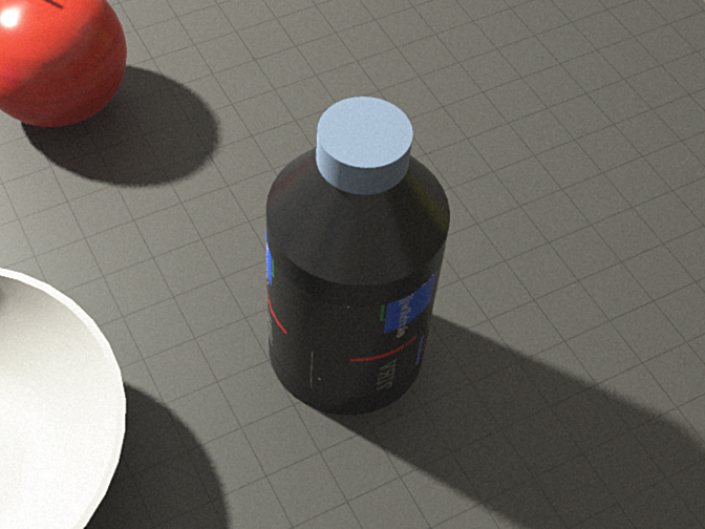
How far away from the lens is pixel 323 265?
0.36m

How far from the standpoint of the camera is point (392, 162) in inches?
13.27

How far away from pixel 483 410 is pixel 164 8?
0.893 ft

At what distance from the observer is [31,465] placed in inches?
15.99

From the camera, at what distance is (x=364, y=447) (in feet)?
1.39

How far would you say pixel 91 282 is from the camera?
0.46 m

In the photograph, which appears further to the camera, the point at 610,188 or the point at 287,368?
the point at 610,188

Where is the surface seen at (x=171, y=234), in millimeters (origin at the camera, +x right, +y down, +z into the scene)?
(-79, -13, 477)

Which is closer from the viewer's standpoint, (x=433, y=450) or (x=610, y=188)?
(x=433, y=450)

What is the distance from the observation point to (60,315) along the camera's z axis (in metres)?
0.41

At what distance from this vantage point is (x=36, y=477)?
40.3cm

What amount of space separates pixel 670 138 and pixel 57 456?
316 millimetres

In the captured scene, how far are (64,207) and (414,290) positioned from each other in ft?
0.62

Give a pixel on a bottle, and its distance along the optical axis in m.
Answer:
(354,260), 0.355 m

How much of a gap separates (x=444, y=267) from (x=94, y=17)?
7.36 inches

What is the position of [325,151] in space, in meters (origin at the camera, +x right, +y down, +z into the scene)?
(-0.008, -0.035, 0.339)

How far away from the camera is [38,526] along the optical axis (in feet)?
1.27

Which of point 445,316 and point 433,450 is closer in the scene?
point 433,450
